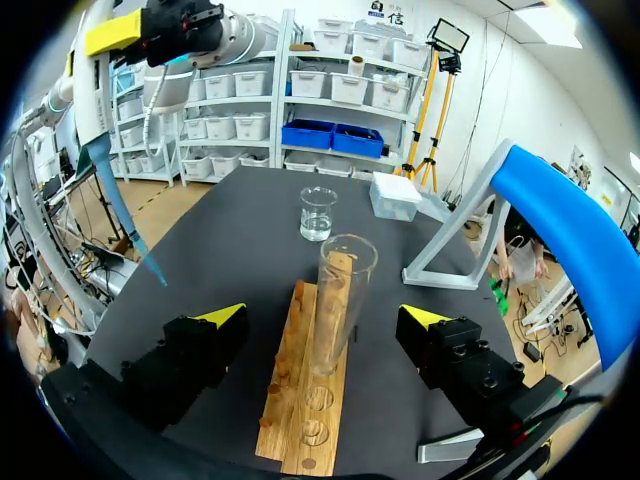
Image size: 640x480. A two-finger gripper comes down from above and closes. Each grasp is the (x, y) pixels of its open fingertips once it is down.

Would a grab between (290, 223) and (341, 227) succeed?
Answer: No

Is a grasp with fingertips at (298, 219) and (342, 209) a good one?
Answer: Yes

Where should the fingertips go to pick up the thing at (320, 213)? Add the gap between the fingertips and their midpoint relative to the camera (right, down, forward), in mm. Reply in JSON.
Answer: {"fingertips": [[294, 207], [340, 212]], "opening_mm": 84, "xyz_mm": [-11, -43, 384]}

